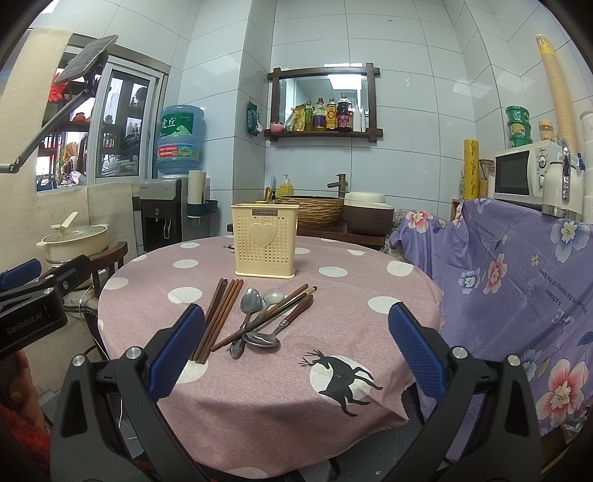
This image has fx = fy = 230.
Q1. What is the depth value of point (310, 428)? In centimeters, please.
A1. Approx. 16.8cm.

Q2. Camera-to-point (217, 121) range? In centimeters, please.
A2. Approx. 114.9cm.

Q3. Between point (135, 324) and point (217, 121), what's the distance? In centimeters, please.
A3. Approx. 122.1cm.

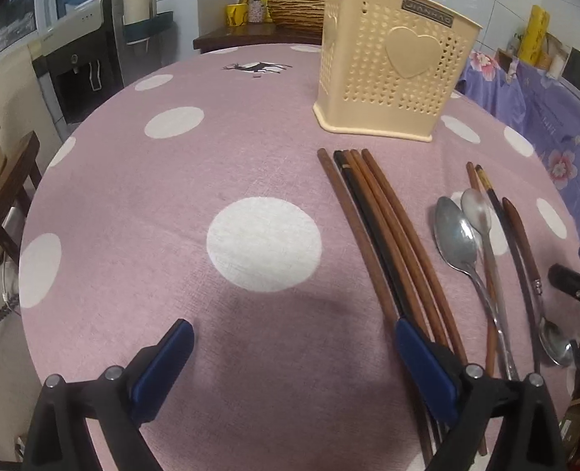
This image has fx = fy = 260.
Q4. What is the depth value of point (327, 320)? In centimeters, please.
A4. Approx. 12.7cm.

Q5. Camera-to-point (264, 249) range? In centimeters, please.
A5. Approx. 15.1cm.

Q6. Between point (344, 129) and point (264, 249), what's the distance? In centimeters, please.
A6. Approx. 15.4cm.

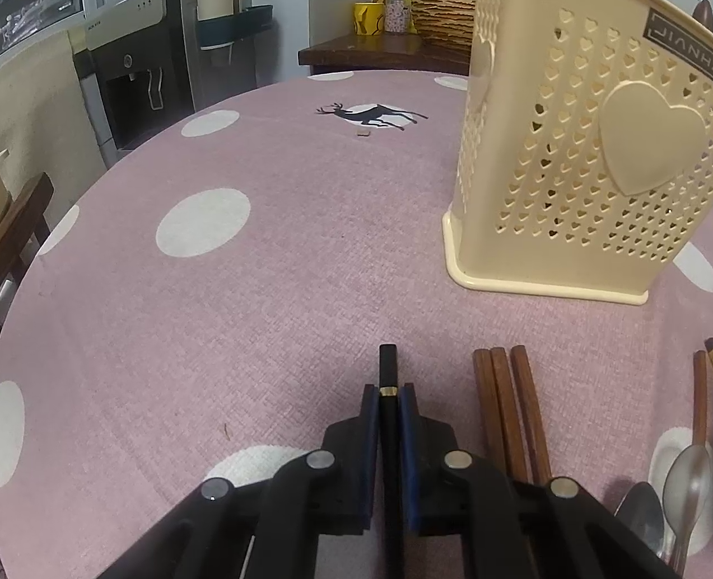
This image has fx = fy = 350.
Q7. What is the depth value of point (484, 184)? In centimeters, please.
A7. Approx. 12.6cm.

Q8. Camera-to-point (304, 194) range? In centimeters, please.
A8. Approx. 22.3cm.

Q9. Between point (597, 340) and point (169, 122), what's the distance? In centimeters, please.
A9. Approx. 85.2cm.

